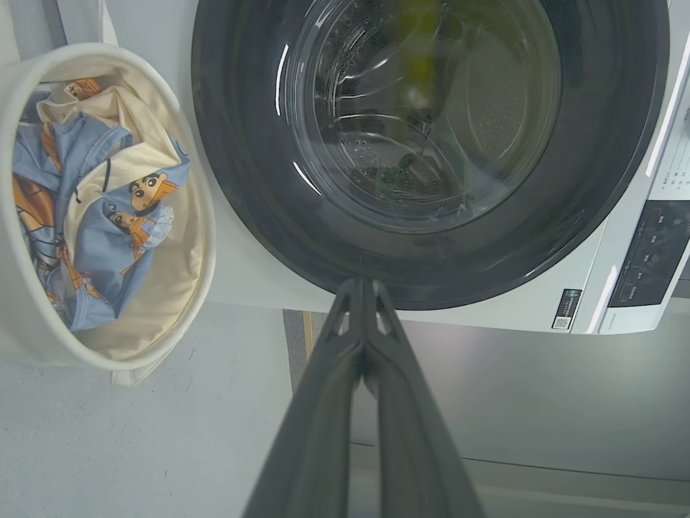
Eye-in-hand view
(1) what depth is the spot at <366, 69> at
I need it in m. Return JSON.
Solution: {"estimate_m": 0.415}
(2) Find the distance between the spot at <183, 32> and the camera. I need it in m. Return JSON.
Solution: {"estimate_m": 0.405}
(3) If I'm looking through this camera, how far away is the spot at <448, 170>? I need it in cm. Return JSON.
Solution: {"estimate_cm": 43.0}
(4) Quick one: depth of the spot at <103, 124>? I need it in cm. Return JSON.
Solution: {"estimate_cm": 34.1}
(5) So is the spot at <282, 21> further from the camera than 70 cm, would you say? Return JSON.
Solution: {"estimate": false}
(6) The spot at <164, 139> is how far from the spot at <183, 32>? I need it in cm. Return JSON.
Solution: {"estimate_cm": 13.8}
